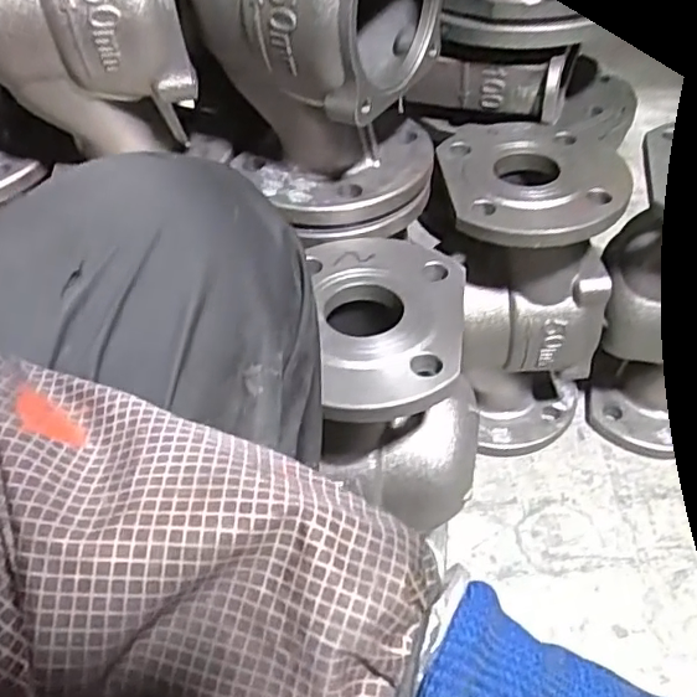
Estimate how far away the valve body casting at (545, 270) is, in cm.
64.9
